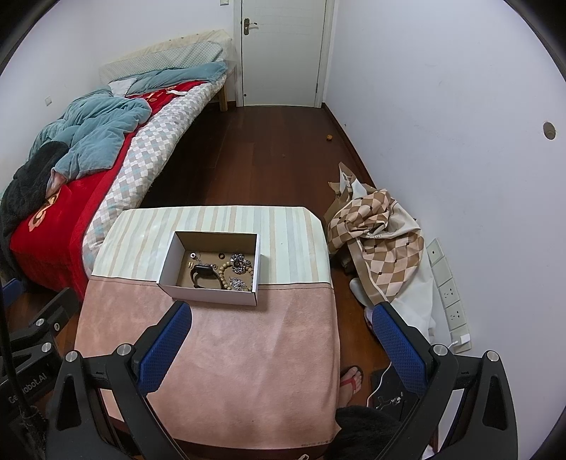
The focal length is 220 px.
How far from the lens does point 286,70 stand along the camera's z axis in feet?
5.65

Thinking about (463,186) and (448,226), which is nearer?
(463,186)

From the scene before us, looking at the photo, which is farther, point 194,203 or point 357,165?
point 357,165

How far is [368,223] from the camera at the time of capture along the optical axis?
2.553 feet

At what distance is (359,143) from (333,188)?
2.107 feet

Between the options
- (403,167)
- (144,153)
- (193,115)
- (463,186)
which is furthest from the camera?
(193,115)

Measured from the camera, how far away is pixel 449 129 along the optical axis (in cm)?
52.8

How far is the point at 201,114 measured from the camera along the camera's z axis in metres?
1.92

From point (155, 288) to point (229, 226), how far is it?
0.737ft

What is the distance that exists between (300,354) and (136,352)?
0.34 meters

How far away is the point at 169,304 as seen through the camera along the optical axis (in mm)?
387

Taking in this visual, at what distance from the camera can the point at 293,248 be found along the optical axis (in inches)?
18.78

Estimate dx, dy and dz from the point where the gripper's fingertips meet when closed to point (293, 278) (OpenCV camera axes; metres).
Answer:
(0.023, 0.039, 0.308)

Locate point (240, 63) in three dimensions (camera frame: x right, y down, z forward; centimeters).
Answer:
(-41.1, -176.6, 161.6)

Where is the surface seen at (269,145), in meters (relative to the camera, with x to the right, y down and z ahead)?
(-0.092, -0.719, 1.537)

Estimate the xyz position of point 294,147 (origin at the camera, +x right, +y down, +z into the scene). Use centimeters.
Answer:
(9.7, -70.5, 153.9)

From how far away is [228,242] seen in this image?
17.04 inches

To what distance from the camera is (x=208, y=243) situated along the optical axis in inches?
17.20

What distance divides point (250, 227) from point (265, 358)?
293 mm

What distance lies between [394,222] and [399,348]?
33.66 inches

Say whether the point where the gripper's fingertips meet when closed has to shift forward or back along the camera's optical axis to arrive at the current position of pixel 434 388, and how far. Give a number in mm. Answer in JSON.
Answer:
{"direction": "back", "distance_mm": 85}

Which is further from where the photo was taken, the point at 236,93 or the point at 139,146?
the point at 236,93

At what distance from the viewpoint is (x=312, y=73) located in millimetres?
1752

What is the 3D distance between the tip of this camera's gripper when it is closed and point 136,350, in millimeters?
88

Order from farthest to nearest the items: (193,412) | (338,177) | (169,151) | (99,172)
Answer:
(338,177)
(169,151)
(99,172)
(193,412)

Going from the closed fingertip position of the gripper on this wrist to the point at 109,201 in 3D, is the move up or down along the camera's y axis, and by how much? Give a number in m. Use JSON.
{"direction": "up", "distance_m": 0.159}

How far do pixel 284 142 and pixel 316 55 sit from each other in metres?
1.14
